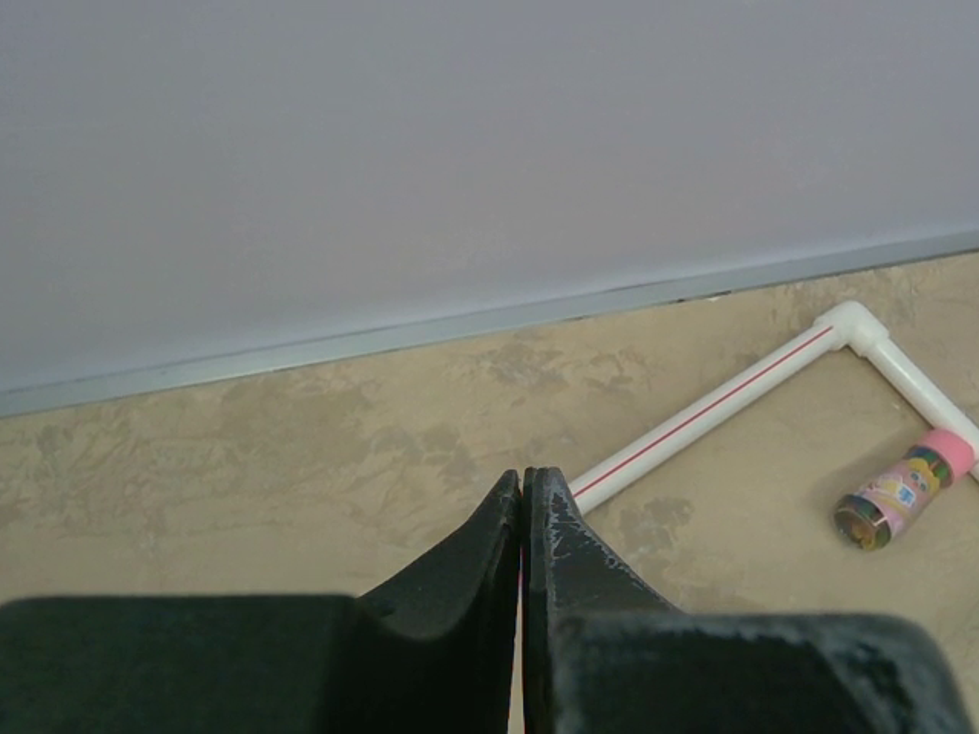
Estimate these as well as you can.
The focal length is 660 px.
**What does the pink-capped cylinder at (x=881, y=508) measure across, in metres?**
approx. 0.04 m

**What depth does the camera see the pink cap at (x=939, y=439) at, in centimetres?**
approx. 52 cm

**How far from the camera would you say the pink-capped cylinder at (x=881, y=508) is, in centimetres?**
approx. 47 cm

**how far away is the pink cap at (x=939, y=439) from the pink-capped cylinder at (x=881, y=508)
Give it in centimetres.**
approx. 10 cm

